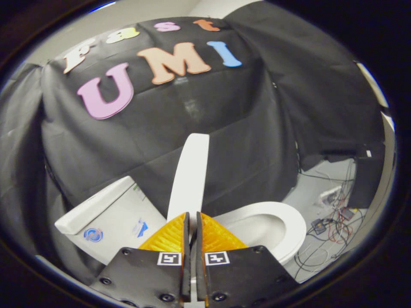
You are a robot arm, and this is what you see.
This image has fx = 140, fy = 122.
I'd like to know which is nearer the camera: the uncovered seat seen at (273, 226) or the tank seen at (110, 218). tank
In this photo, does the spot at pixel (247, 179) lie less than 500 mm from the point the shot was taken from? No.
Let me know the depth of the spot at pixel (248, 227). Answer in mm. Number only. 423
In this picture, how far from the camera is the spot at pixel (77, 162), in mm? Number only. 446
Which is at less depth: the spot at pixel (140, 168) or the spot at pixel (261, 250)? spot at pixel (261, 250)
